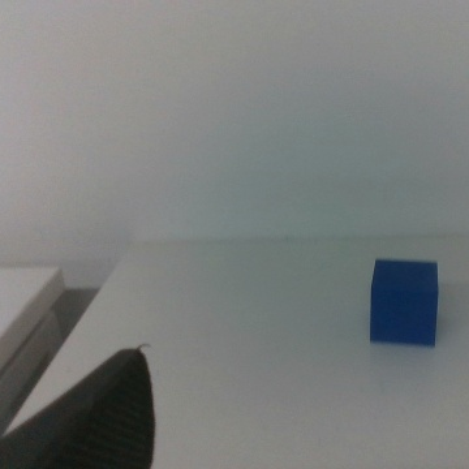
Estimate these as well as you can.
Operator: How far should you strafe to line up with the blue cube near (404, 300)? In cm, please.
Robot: Approximately 6.6 cm to the right.
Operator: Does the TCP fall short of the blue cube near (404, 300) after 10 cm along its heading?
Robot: Yes
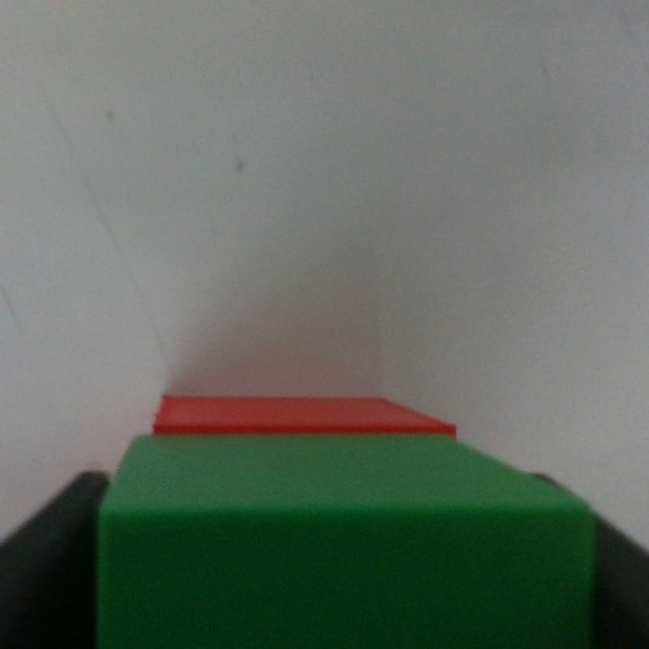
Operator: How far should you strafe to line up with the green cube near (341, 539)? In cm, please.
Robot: Approximately 0.3 cm to the right.
